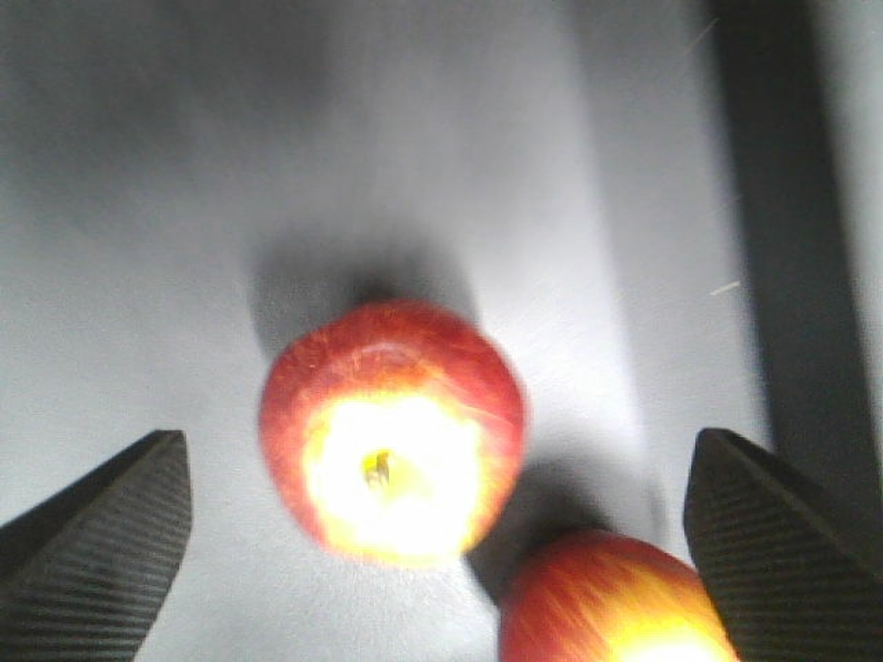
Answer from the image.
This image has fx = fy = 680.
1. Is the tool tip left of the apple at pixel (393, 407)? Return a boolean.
false
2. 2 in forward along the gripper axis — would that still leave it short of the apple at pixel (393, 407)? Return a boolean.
false
